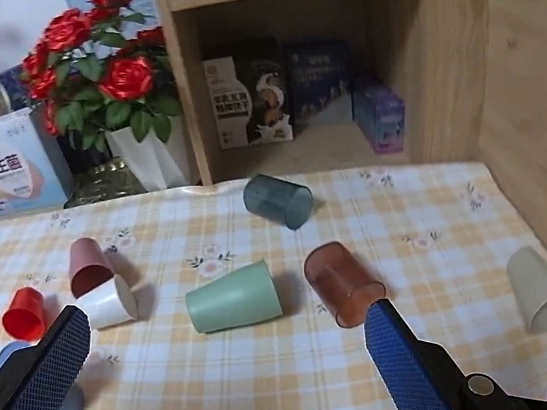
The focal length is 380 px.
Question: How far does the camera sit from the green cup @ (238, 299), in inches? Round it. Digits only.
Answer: 17

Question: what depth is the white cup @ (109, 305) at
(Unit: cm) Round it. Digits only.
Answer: 47

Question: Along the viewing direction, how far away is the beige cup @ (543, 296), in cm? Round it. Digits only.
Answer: 31

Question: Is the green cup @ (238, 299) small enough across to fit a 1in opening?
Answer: no

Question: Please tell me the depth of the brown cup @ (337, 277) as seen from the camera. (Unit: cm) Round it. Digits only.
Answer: 42

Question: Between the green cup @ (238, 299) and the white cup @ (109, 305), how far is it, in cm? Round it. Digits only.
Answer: 17

